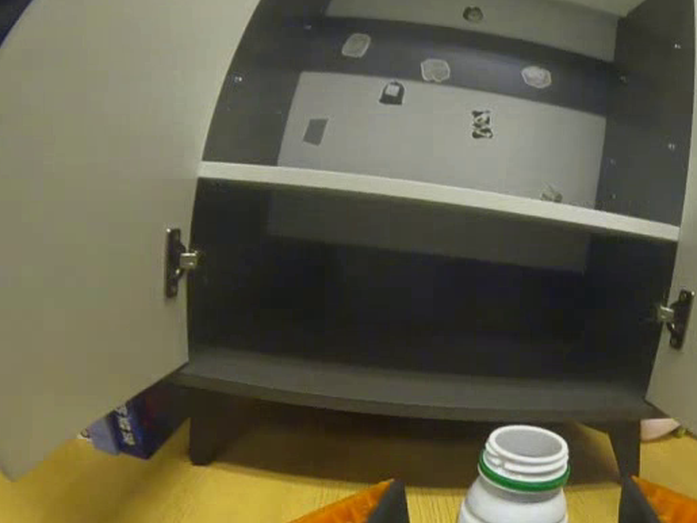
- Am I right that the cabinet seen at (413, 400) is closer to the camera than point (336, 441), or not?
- yes
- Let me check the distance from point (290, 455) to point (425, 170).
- 47.3 cm
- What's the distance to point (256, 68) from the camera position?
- 46.4 cm
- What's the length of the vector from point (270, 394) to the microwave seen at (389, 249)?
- I'd need a view that shows the microwave, and this one doesn't.
